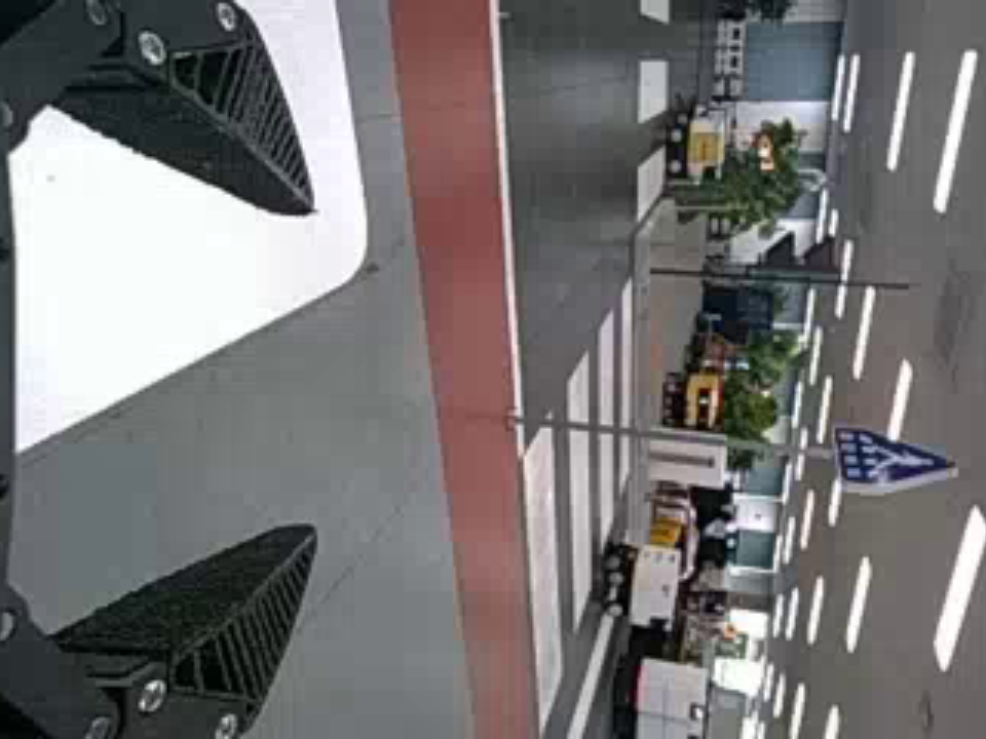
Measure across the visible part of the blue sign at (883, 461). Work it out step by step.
Real size ~ 48.2 cm
Edges: (839, 461), (953, 461)
Apparent size = 953 - 839 = 114 px
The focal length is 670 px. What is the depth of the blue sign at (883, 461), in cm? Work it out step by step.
Depth = focal length * real size / apparent size = 670 * 48.2 / 114 = 283.3 cm
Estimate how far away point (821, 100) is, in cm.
1379.6
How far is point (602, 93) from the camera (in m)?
4.69
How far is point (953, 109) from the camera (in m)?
5.57
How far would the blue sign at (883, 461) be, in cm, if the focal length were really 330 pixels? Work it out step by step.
Depth = focal length * real size / apparent size = 330 * 48.2 / 114 = 139.5 cm
